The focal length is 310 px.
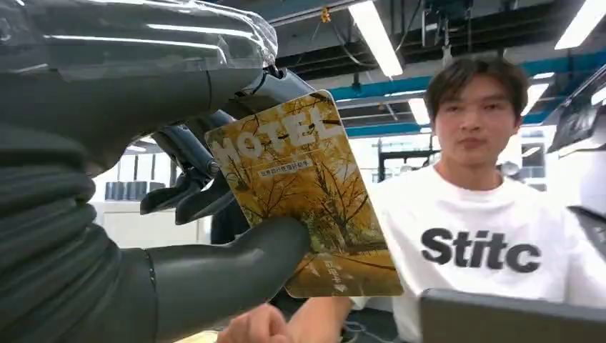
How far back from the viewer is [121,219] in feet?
1.53

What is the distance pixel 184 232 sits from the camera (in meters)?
0.57

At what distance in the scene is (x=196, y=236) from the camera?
1.933 ft

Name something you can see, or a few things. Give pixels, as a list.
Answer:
- yellow card (307,186)
